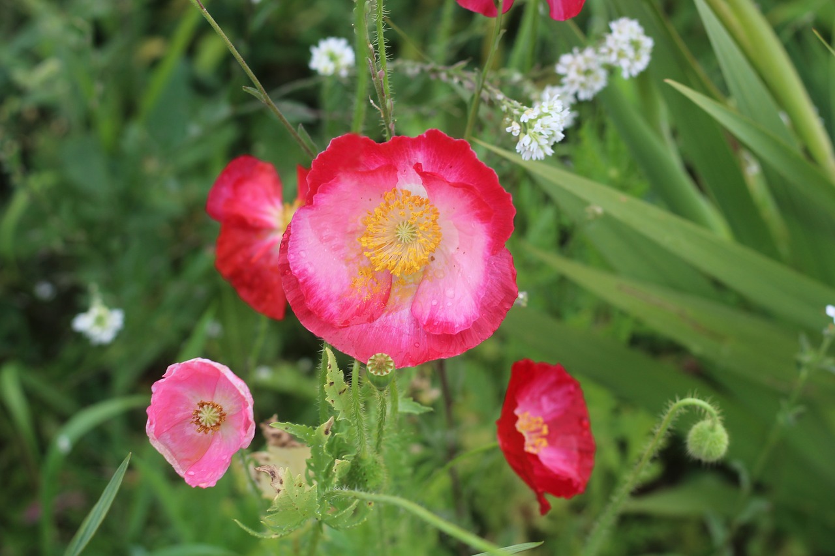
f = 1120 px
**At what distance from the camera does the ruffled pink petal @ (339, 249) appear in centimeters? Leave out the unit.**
33.4

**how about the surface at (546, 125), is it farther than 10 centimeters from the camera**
yep

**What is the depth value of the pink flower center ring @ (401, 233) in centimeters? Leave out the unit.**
33.8

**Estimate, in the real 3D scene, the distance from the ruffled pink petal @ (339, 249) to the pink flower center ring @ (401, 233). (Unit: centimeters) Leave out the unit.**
1.9

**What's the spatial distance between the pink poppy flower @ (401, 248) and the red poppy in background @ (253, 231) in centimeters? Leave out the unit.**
6.3

